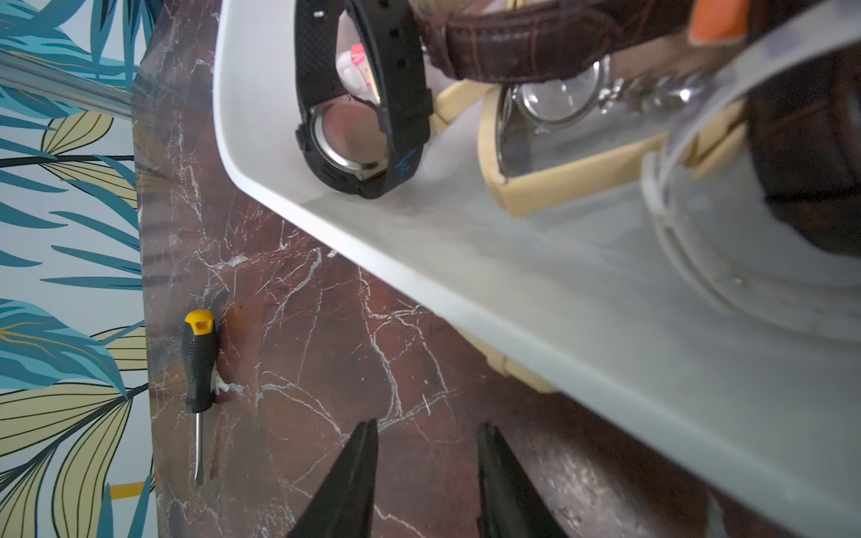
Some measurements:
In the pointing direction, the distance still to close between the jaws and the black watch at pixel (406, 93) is 54 mm.
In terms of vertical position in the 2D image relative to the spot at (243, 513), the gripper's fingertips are further up.
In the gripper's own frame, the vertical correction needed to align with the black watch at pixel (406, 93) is 90 mm up.
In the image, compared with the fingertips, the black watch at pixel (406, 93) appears higher.
